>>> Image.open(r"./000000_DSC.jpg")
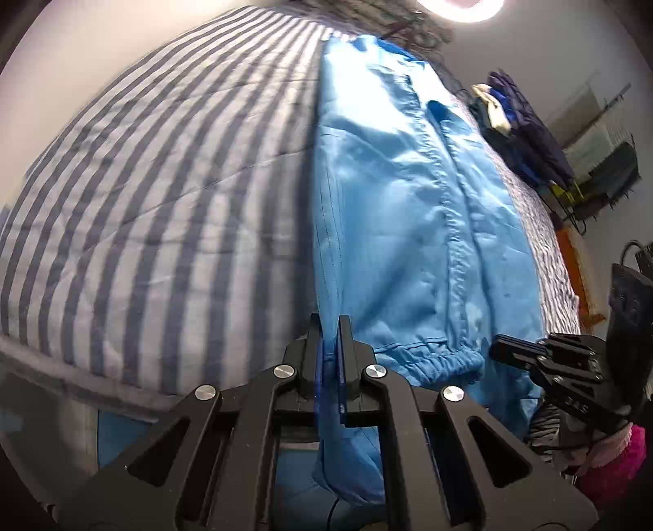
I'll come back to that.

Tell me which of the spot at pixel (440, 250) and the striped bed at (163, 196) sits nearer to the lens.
striped bed at (163, 196)
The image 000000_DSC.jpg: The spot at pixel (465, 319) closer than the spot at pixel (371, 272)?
nope
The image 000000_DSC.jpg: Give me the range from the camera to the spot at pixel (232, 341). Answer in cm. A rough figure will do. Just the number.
12
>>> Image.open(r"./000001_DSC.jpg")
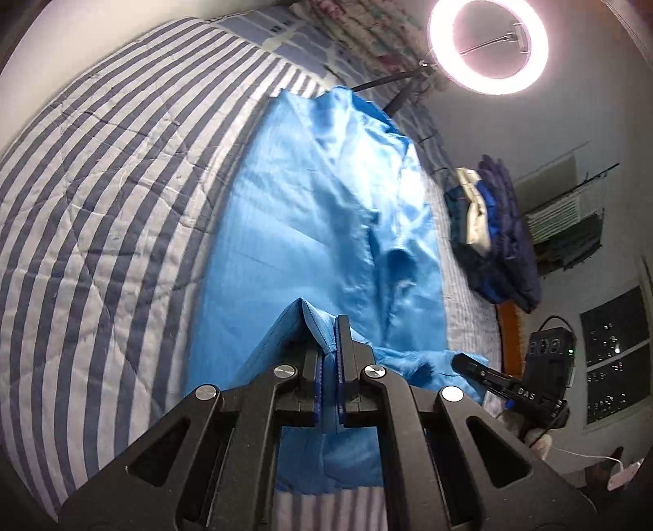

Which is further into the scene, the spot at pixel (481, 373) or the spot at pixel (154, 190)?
spot at pixel (481, 373)
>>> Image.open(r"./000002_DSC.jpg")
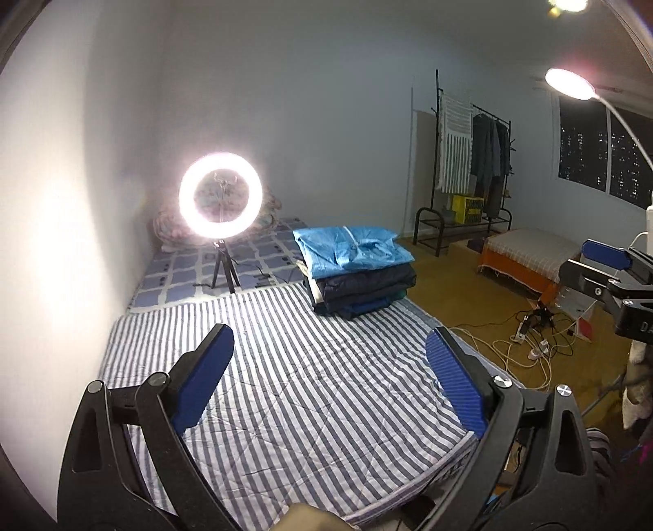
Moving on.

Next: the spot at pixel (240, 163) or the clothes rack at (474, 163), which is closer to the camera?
spot at pixel (240, 163)
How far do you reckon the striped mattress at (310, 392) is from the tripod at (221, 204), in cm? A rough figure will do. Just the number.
60
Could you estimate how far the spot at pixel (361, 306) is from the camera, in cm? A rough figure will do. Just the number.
72
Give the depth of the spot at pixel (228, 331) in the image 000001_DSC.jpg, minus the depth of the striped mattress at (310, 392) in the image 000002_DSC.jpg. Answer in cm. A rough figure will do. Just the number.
-34
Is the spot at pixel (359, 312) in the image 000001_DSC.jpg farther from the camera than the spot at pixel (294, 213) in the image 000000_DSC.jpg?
yep
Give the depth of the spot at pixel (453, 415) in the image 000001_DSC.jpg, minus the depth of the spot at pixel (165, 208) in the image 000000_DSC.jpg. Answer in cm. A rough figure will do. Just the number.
-8
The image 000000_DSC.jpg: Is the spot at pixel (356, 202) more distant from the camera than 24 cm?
nope
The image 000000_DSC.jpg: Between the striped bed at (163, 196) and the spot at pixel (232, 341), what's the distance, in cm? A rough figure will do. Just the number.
10
